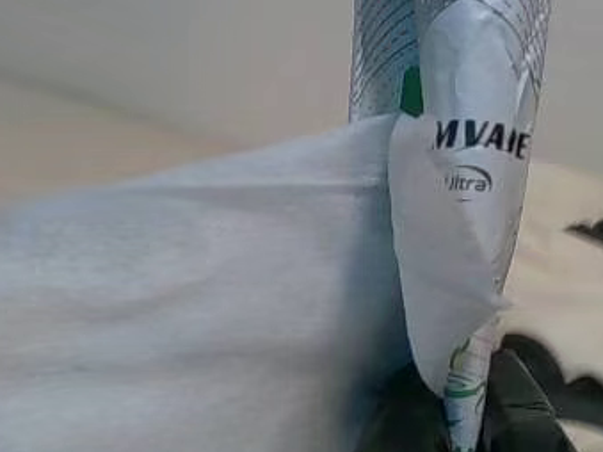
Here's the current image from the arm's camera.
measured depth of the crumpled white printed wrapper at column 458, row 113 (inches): 3.0
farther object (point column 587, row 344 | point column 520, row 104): point column 587, row 344
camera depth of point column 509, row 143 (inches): 3.0
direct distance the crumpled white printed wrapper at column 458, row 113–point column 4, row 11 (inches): 39.0
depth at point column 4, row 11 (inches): 37.8
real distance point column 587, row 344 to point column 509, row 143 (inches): 17.5
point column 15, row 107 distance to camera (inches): 33.6
